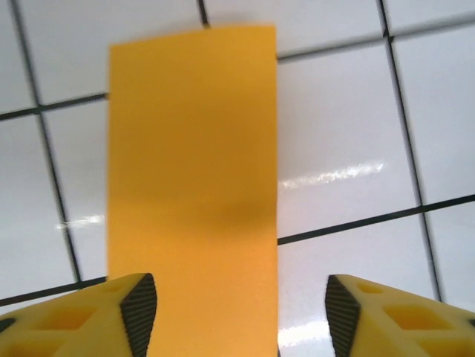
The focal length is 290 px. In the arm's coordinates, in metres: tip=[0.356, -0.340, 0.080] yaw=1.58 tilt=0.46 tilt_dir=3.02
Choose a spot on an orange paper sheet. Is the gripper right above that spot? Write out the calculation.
Orange paper sheet: at (194, 137)
Where the gripper would land: (231, 240)
Error right in the image ≈ -0.020 m
Error up in the image ≈ 0.057 m
Image right, in the arm's axes = (cos(yaw), sin(yaw)) = (cos(1.58), sin(1.58)) = (-0.009, 1.000)
Image up, in the arm's axes = (-sin(yaw), cos(yaw)) = (-1.000, -0.009)
Move = error right * image right + error up * image up = -0.020 * (-0.009, 1.000) + 0.057 * (-1.000, -0.009) = (-0.057, -0.021) m
Target = tip + move = (0.356, -0.340) + (-0.057, -0.021) = (0.299, -0.361) m
Distance to move = sqrt((-0.057)^2 + (-0.021)^2) = 0.061 m
Lined up (within 0.02 m)? 0.061 >= 0.02, so no
